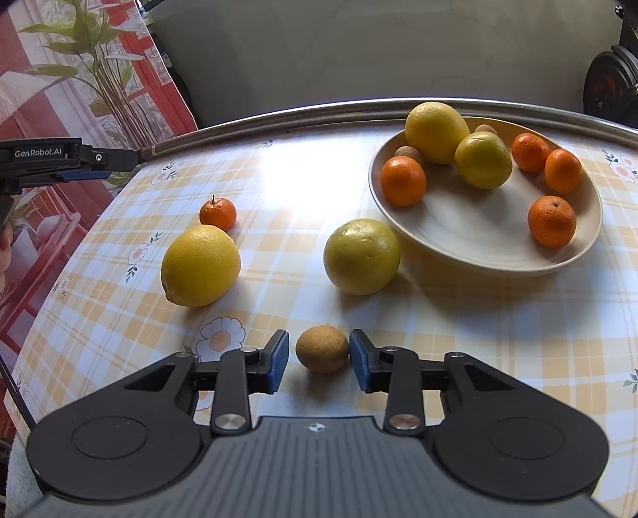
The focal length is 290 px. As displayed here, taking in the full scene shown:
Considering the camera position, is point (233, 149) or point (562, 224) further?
point (233, 149)

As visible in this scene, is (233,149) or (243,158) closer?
(243,158)

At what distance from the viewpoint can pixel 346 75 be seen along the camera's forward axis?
114.0 centimetres

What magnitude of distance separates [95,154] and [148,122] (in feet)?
2.465

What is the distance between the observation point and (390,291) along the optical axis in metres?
0.185

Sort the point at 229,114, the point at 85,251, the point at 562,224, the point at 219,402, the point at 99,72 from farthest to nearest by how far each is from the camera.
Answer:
1. the point at 229,114
2. the point at 99,72
3. the point at 85,251
4. the point at 562,224
5. the point at 219,402

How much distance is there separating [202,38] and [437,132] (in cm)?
149.7

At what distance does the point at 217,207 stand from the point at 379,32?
118.3 centimetres

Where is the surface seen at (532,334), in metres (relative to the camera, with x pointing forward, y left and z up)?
(0.138, -0.126, -0.042)

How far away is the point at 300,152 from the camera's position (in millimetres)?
328

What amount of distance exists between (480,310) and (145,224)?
36.4cm

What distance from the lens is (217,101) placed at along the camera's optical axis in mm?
1386

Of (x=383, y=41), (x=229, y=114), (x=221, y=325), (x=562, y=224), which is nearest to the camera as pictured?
(x=562, y=224)

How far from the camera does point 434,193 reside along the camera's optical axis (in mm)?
224

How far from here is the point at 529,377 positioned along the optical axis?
12.4cm

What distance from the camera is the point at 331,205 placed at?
9.91 inches

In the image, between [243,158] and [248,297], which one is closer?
[248,297]

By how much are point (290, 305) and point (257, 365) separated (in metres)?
0.100

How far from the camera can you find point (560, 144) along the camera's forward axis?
232 mm

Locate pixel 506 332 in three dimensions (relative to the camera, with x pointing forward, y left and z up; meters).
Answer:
(0.144, -0.110, -0.040)

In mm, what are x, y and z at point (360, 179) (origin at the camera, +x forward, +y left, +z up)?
(266, -40, 77)

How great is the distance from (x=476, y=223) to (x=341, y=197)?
117 millimetres

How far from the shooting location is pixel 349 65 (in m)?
1.098
